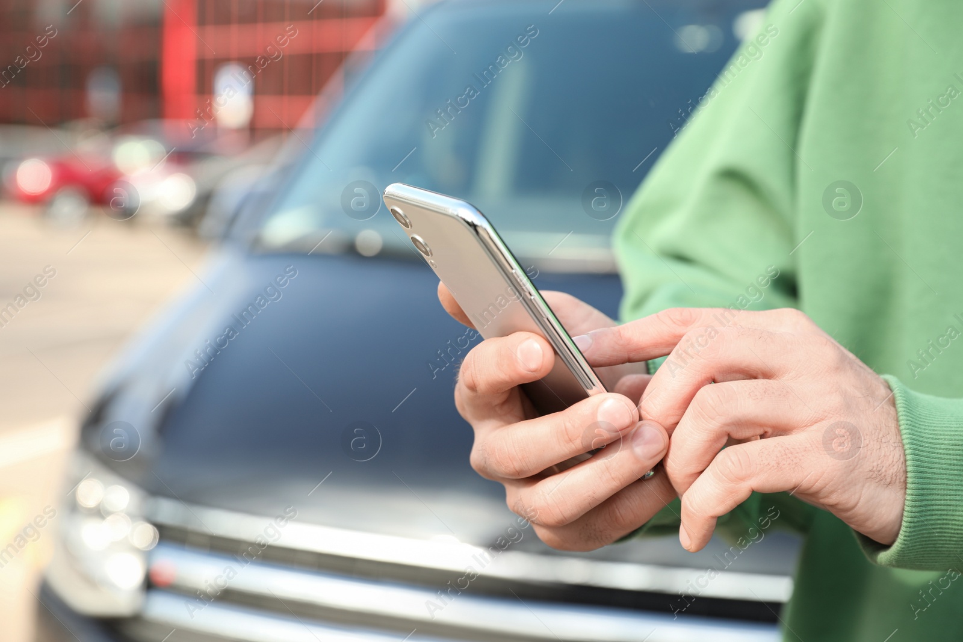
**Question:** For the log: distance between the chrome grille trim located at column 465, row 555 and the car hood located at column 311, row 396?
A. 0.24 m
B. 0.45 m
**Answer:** B

